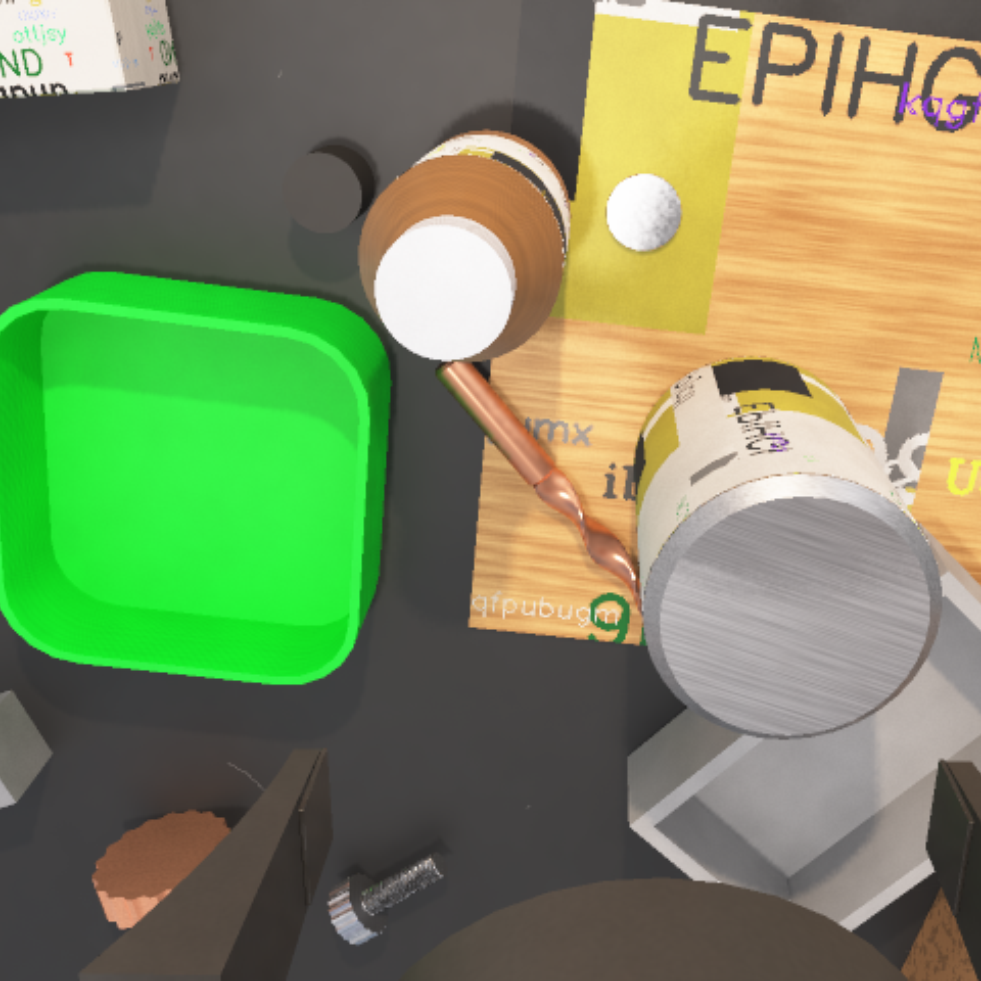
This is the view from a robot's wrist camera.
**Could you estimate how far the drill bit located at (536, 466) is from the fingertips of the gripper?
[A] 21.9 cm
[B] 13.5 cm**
A

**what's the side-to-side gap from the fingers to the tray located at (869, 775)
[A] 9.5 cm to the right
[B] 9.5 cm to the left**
A

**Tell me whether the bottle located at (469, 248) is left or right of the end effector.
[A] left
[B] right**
A

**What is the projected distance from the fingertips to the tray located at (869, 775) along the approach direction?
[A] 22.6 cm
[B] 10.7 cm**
A

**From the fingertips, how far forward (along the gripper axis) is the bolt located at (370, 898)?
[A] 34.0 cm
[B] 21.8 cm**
B

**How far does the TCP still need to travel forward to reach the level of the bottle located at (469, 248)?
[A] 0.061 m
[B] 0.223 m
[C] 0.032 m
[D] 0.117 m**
D

